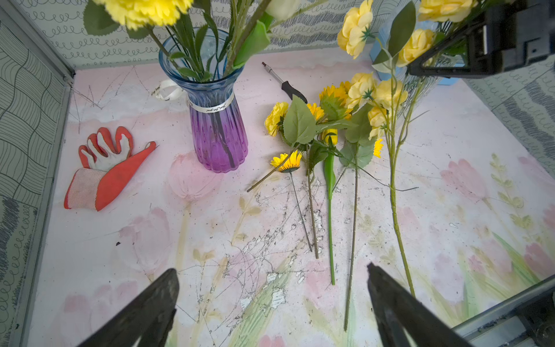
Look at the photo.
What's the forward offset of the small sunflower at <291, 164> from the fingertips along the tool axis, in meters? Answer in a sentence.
Counting only the direction the gripper points, the small sunflower at <291, 164> is ahead of the jaw tips by 0.288 meters.
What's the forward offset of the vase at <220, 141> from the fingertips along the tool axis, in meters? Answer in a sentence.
Counting only the direction the gripper points, the vase at <220, 141> is ahead of the jaw tips by 0.243 meters.
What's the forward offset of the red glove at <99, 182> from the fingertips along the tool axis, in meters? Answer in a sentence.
Counting only the direction the gripper points, the red glove at <99, 182> is ahead of the jaw tips by 0.242 meters.
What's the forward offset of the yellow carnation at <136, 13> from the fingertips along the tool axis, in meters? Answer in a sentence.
Counting only the direction the gripper points, the yellow carnation at <136, 13> is ahead of the jaw tips by 0.060 meters.
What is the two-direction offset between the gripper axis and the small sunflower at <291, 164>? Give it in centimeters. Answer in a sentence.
The in-plane displacement from the gripper axis to the small sunflower at <291, 164> amounts to 3.6 centimeters right and 8.0 centimeters down.
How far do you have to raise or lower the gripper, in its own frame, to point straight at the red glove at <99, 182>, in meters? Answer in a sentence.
The up/down offset of the red glove at <99, 182> from the tool axis, in gripper coordinates, is 0.092 meters down.
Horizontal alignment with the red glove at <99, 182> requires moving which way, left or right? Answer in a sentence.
Relative to the gripper, the red glove at <99, 182> is on the left.
